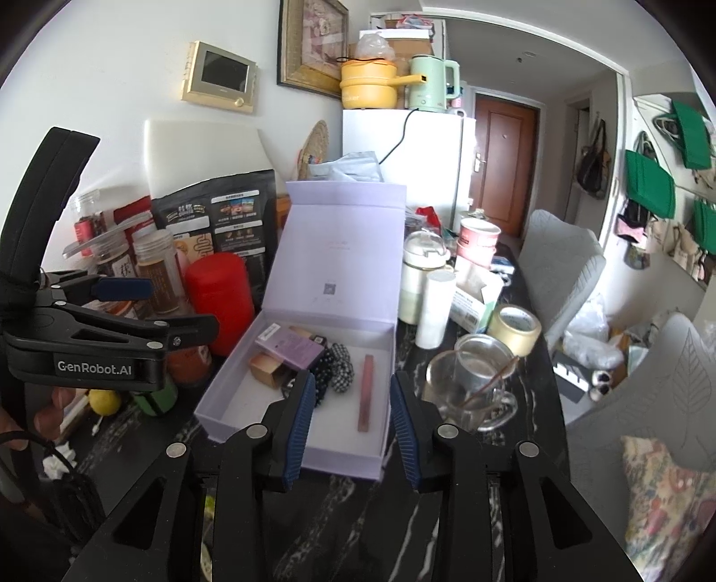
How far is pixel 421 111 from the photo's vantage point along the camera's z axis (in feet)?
2.60

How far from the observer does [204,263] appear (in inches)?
15.02

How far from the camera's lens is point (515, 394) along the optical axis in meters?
0.36

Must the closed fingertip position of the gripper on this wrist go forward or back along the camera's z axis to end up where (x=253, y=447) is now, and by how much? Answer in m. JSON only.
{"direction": "back", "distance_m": 0.058}

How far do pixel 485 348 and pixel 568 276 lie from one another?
1.070 feet

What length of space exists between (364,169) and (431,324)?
1.317ft

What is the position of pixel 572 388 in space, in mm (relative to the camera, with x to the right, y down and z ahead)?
(1188, 449, 1087)

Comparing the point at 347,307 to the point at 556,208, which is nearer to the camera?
the point at 347,307

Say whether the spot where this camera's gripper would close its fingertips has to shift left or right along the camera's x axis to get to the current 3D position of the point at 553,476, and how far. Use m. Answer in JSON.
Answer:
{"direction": "right", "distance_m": 0.056}

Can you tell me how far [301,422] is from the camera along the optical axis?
0.09 meters

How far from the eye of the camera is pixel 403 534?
0.21 meters

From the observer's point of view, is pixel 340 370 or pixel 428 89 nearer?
pixel 340 370

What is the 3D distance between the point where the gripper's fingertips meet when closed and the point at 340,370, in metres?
0.25

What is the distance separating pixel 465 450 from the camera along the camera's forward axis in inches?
2.70

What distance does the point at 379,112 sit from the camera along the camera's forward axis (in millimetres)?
836

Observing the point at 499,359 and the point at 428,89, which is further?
the point at 428,89

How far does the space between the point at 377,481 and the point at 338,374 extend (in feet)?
0.51

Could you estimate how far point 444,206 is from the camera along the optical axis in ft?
3.16

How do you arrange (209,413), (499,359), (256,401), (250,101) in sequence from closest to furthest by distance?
(209,413), (256,401), (499,359), (250,101)

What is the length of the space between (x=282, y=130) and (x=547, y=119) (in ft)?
11.29

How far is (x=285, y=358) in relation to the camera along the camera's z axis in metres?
0.36

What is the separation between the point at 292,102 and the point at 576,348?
1.98m

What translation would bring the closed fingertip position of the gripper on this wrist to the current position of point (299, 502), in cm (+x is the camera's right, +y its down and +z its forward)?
(-5.8, 17.9, 11.2)

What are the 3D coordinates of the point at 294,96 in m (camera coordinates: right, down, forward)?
(-0.189, -0.690, 0.704)

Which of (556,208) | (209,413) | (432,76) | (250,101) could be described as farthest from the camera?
(556,208)

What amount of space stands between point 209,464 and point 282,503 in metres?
0.24

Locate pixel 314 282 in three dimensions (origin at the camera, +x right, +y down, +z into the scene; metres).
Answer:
(-0.062, -0.038, 0.451)
